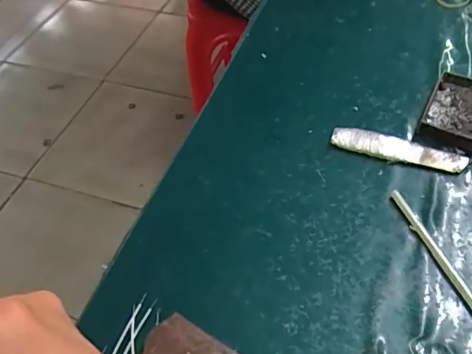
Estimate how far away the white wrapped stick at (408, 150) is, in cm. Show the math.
Edge pixels: (331, 133), (466, 167)
Physical size: about 10.7 cm
Size in pixels = sqrt((466 - 331)^2 + (167 - 133)^2) = 139 px
Focal length: about 440 px
Depth = focal length * physical size / size in pixels = 440 * 10.7 / 139 = 33.9 cm
